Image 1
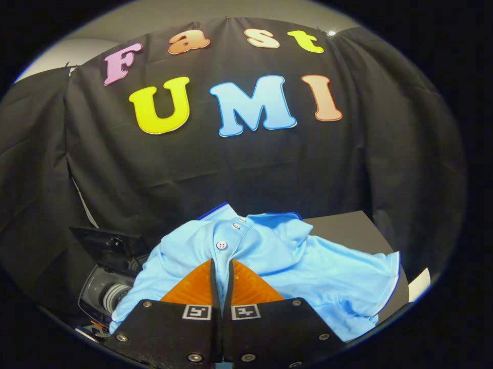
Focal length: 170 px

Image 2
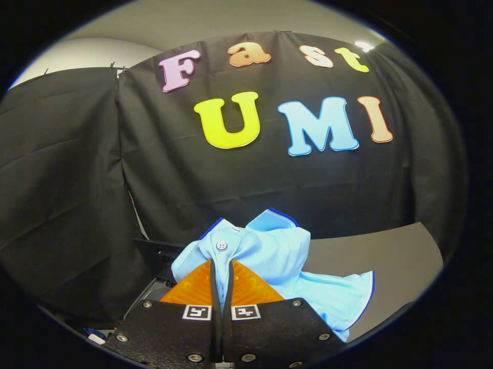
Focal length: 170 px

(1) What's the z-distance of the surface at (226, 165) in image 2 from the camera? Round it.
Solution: 82cm
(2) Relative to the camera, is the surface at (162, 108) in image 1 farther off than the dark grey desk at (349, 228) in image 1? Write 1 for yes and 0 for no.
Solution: 1
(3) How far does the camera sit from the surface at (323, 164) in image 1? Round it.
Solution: 76cm
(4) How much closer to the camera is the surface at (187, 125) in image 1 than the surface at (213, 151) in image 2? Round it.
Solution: 11cm
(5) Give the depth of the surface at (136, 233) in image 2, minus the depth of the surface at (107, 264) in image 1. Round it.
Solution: 40cm
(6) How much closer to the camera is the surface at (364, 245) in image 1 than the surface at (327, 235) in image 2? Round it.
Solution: 64cm
